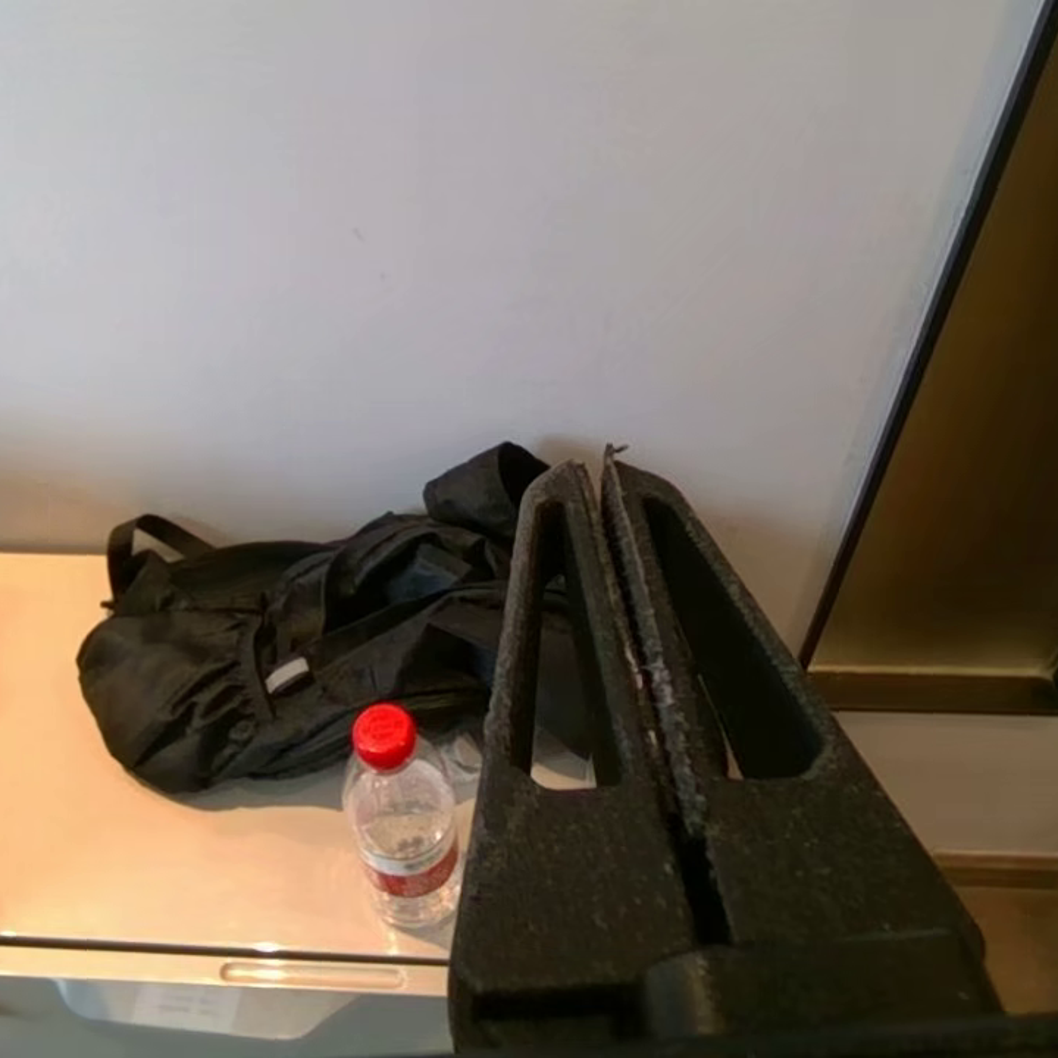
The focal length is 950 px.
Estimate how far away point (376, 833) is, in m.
0.545
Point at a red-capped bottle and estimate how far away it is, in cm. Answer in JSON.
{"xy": [400, 798], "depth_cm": 51.6}
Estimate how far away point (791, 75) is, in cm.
53.4
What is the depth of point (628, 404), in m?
0.722
